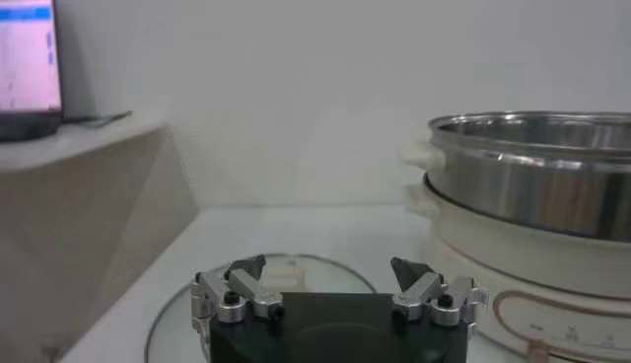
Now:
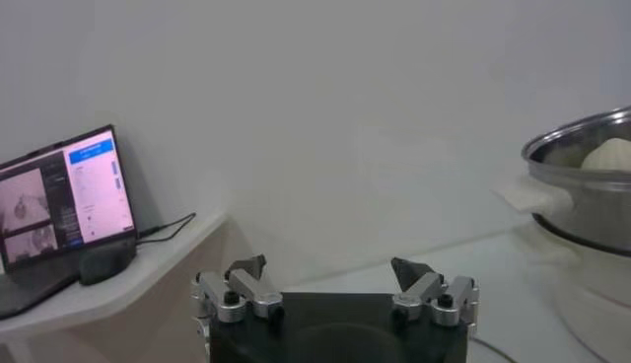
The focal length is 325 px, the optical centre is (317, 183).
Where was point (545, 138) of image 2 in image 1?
[453, 119]
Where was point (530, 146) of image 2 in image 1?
[439, 120]
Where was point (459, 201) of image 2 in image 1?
[382, 165]
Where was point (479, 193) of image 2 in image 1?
[400, 163]
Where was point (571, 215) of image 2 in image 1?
[444, 174]
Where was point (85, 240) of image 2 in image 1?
[3, 108]
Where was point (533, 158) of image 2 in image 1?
[438, 129]
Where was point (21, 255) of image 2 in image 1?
out of view
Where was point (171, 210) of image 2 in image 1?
[108, 104]
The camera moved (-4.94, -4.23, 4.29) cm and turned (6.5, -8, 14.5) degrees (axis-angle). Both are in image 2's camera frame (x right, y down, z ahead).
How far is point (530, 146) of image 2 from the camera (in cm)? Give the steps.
Same point in image 1: (439, 120)
Lens distortion: small
Without the rotation = (439, 120) rotated by (-6.5, 8, -14.5) degrees = (474, 119)
Parallax in x = 474 - 530 = -56 px
Pixels from centre = 474 - 317 = 157 px
Depth = (focal length * move right - pixels from centre * move ahead) / parallax = (325 * (-4.94) - 157 * 4.29) / (-56) = (-1605.5 - 673.53) / (-56) = -2279.03 / (-56) = 40.7 cm
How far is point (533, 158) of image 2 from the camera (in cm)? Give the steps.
Same point in image 1: (438, 129)
Lens distortion: small
Without the rotation = (438, 129) rotated by (-6.5, 8, -14.5) degrees = (476, 128)
Parallax in x = 476 - 533 = -57 px
Pixels from centre = 476 - 317 = 159 px
Depth = (focal length * move right - pixels from centre * move ahead) / parallax = (325 * (-4.94) - 159 * 4.29) / (-57) = (-1605.5 - 682.11) / (-57) = -2287.61 / (-57) = 40.1 cm
